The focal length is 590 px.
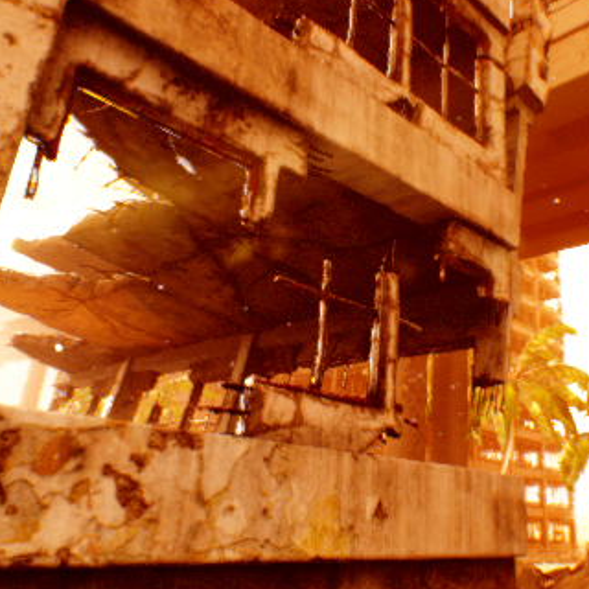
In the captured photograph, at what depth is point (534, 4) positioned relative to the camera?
8.40 m

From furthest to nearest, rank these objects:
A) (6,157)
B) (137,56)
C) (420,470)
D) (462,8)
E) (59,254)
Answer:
(59,254)
(462,8)
(420,470)
(137,56)
(6,157)

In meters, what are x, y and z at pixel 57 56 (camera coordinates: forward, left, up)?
(3.47, 1.35, 1.39)

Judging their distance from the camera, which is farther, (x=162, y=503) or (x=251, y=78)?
(x=251, y=78)

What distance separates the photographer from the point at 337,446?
14.0 feet

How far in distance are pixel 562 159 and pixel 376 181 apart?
1842 centimetres

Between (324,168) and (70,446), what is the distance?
3.01 m

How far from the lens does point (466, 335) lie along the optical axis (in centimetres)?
696

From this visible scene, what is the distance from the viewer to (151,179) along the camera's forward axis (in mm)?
6761

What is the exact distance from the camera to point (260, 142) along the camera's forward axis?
431cm

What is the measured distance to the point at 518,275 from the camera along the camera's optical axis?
700 centimetres

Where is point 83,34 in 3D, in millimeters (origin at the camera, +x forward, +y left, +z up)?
(3586, 1251, 1578)

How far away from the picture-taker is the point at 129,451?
3.27m

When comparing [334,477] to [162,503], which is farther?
[334,477]

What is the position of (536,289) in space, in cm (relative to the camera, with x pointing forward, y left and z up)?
(5450, -2334, 51)

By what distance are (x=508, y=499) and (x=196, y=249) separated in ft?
16.3

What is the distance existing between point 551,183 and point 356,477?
21.4 meters

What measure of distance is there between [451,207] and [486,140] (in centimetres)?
144

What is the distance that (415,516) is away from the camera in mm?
4508

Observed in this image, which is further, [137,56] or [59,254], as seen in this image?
[59,254]

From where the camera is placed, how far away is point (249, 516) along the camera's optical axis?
3639 millimetres

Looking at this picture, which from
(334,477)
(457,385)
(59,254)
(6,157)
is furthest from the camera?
(457,385)

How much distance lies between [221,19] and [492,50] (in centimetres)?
417
